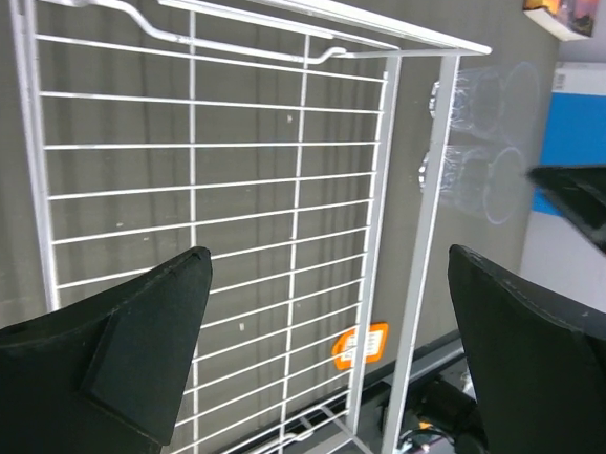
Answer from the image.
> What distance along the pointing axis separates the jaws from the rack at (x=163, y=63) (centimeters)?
It's 16.4 centimetres.
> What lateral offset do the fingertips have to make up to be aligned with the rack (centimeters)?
Something like 11.1 centimetres to the left.
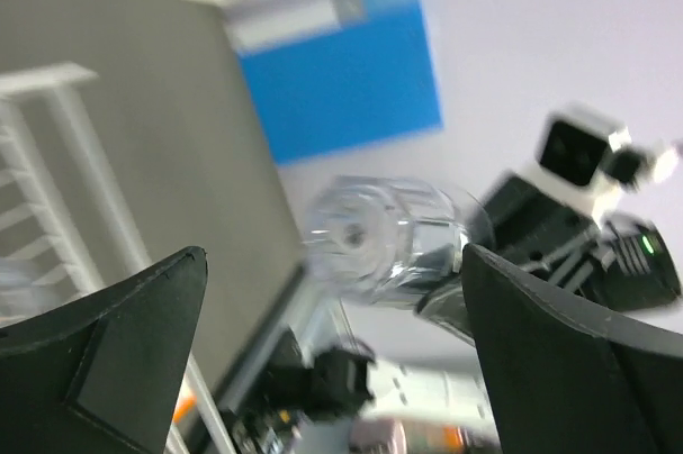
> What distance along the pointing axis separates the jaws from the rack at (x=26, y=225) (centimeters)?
It's 12.4 centimetres.
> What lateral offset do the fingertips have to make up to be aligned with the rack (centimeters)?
Something like 24.4 centimetres to the left.
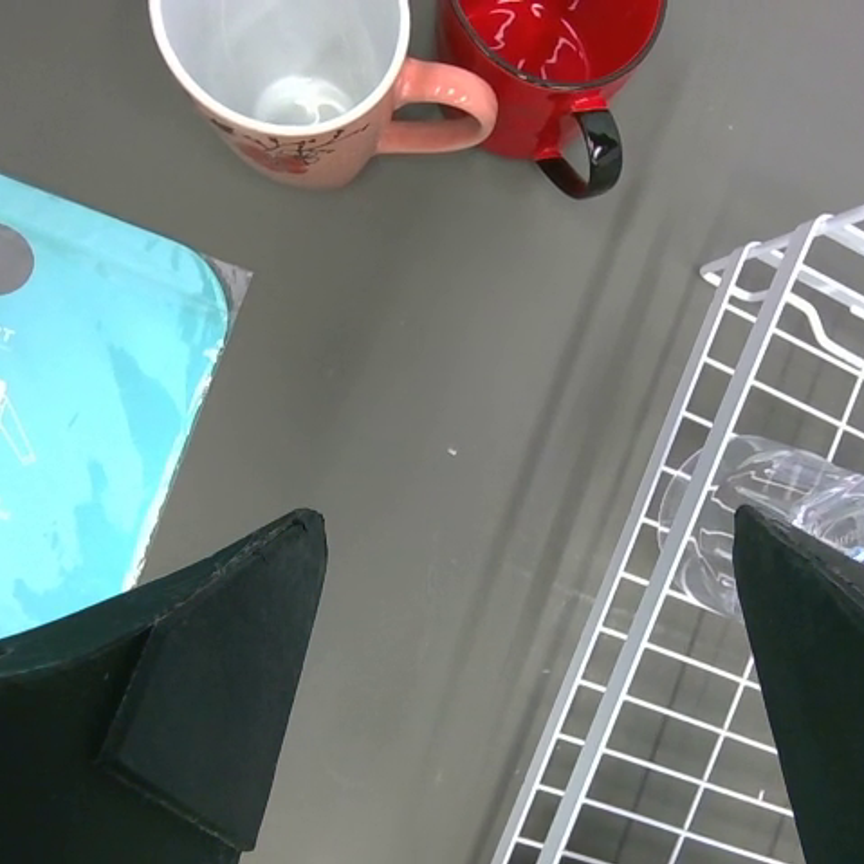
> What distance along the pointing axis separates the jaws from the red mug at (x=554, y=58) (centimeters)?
It's 27.6 centimetres.
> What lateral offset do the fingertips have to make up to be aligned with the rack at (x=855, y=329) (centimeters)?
Something like 17.6 centimetres to the right.
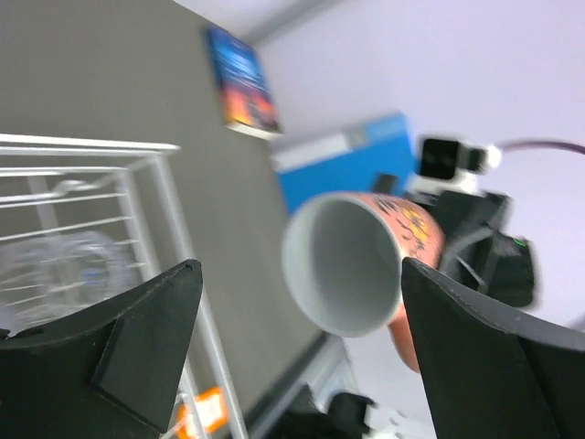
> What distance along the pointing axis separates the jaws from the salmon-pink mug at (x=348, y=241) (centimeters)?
It's 6.1 centimetres.
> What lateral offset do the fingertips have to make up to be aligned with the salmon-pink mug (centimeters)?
Something like 3.3 centimetres to the right.
